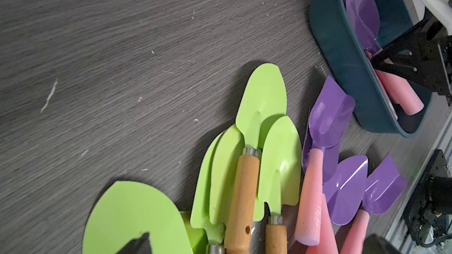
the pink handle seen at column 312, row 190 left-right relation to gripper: right
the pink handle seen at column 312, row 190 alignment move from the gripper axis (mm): right by 66; down by 109
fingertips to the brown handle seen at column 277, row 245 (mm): 176
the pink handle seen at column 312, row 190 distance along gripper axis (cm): 15
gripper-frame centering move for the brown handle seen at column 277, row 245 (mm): right by 25; down by 138
